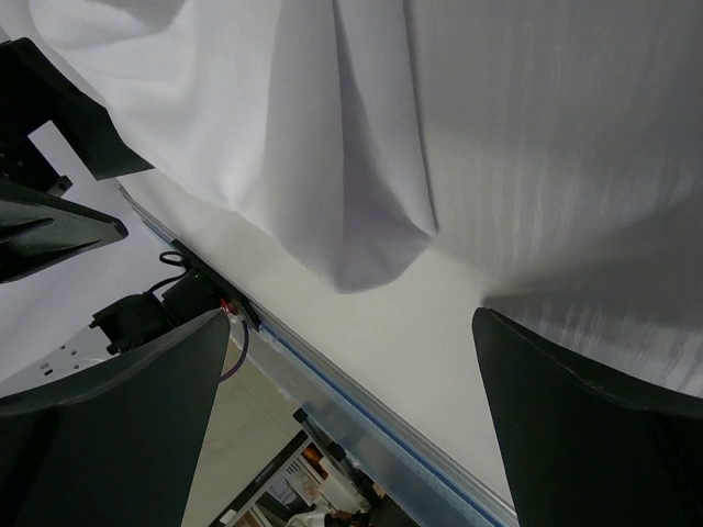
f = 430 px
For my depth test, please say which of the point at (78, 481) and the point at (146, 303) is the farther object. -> That would be the point at (146, 303).
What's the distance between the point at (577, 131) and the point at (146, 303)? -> Roughly 53.7 cm.
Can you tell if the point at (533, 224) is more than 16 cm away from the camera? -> No.
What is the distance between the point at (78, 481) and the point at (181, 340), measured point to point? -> About 4.5 cm.
